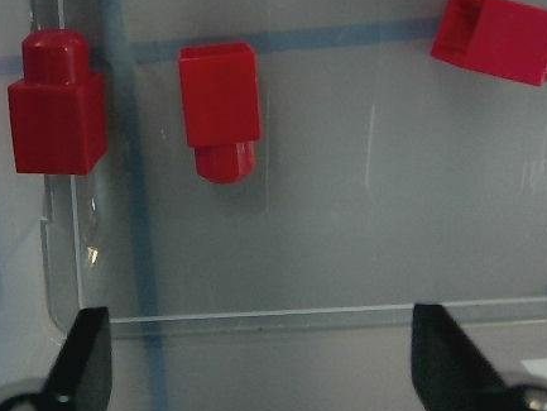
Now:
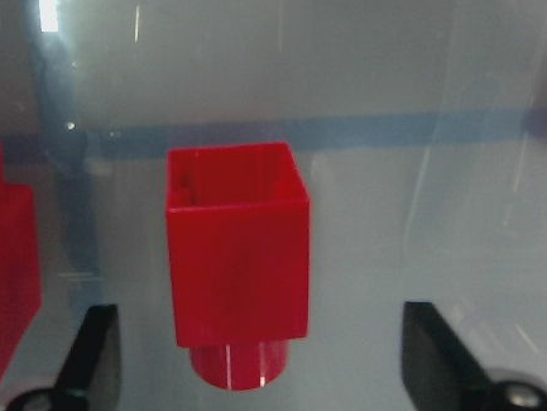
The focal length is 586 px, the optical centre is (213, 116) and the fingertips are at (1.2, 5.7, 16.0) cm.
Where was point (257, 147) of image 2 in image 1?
[229, 45]
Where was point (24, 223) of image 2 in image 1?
[98, 91]
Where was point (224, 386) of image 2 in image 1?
[217, 181]
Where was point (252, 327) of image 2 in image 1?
[229, 128]
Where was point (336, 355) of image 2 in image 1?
[293, 193]
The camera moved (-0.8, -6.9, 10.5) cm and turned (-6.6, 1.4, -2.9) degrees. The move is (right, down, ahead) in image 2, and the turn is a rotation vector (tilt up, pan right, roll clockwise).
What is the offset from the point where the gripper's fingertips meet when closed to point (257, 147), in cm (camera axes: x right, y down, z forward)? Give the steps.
Same point in image 1: (229, 45)
Lens distortion: small
With the camera's turn undone = (229, 45) rotated by (6.6, -1.4, 2.9) degrees = (220, -24)
Disparity in y = -24 − 147 = -171 px
Pixels from centre = -24 − 116 = -140 px
Depth = (focal length × move down − pixels from centre × move ahead) / disparity = (586 × (-6.9) − (-140) × 10.5) / (-171) = (-4043.4 − (-1470)) / (-171) = -2573.4 / (-171) = 15.0 cm
Right of the camera = (x − centre x) × depth / focal length = (257 − 213) × 15.0 / 586 = 1.1 cm
Down from the camera = (y − centre y) × depth / focal length = (147 − 116) × 15.0 / 586 = 0.8 cm
From the fingertips = (right, down, depth) − fingertips = (1.1, 0.8, 15.0) − (1.2, 5.7, 16.0) = (-0.1, -4.9, -1.0) cm
Between the fingers? no
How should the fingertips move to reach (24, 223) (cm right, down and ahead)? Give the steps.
Same point in image 1: (98, 91)
Lens distortion: small
With the camera's turn undone = (98, 91) rotated by (6.6, -1.4, 2.9) degrees = (85, 16)
Disparity in y = 16 − 223 = -207 px
Pixels from centre = 16 − 116 = -100 px
Depth = (focal length × move down − pixels from centre × move ahead) / disparity = (586 × (-6.9) − (-100) × 10.5) / (-207) = (-4043.4 − (-1050)) / (-207) = -2993.4 / (-207) = 14.5 cm
Right of the camera = (x − centre x) × depth / focal length = (24 − 213) × 14.5 / 586 = -4.7 cm
Down from the camera = (y − centre y) × depth / focal length = (223 − 116) × 14.5 / 586 = 2.6 cm
From the fingertips = (right, down, depth) − fingertips = (-4.7, 2.6, 14.5) − (1.2, 5.7, 16.0) = (-5.9, -3.1, -1.5) cm
Between the fingers? no
